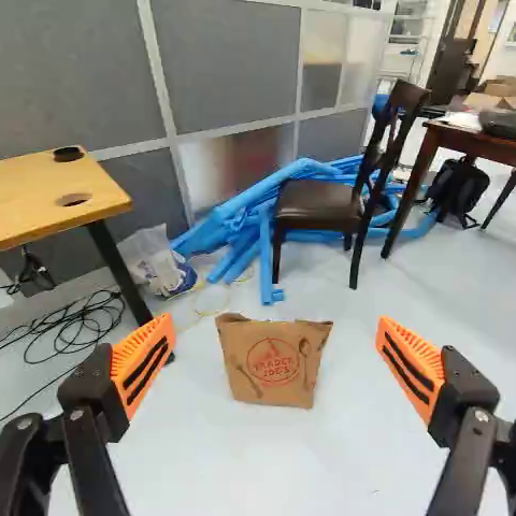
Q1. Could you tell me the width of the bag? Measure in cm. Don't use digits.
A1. thirty-three centimetres

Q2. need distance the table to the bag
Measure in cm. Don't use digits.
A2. eighty-two centimetres

